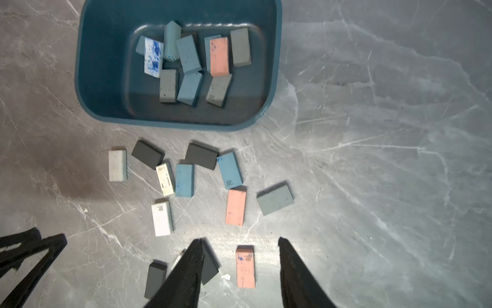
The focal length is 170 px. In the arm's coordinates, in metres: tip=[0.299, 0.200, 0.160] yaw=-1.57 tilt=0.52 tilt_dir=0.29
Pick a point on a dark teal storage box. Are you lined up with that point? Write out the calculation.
Dark teal storage box: at (101, 80)
Spot straight below the gripper: (258, 194)
Error right in the image ≈ -0.213 m
Error up in the image ≈ 0.145 m
Image right, in the arm's axes = (cos(yaw), sin(yaw)) = (cos(-1.57), sin(-1.57)) = (0.001, -1.000)
Image up, in the arm's axes = (-sin(yaw), cos(yaw)) = (1.000, 0.001)
Move = error right · image right + error up · image up = -0.213 · (0.001, -1.000) + 0.145 · (1.000, 0.001) = (0.145, 0.213) m
Goal = tip + move = (0.299, 0.200) + (0.145, 0.213) = (0.444, 0.413) m
Distance to move = √(0.145² + 0.213²) = 0.258 m
Lined up (within 0.02 m)? 0.258 ≥ 0.02, so no
